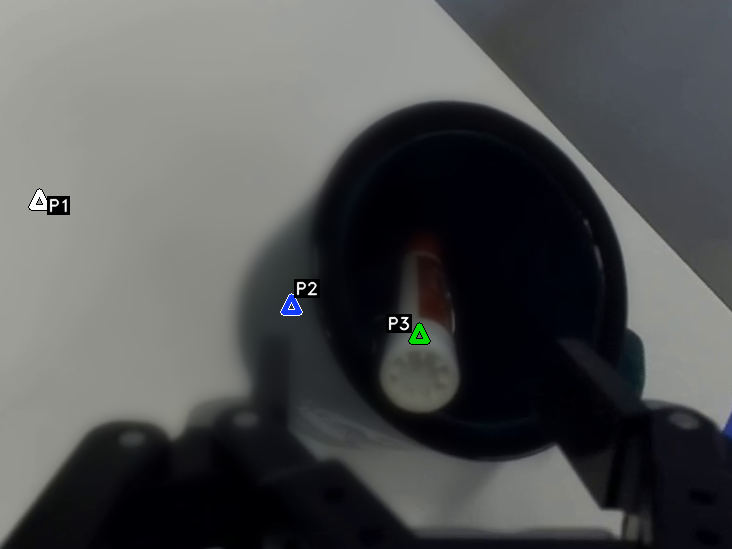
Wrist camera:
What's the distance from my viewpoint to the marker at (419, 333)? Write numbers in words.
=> One hundred seventy-four millimetres.
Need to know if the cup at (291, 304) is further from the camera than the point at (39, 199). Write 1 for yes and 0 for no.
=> 0
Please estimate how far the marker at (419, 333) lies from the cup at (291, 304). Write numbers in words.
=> Forty millimetres.
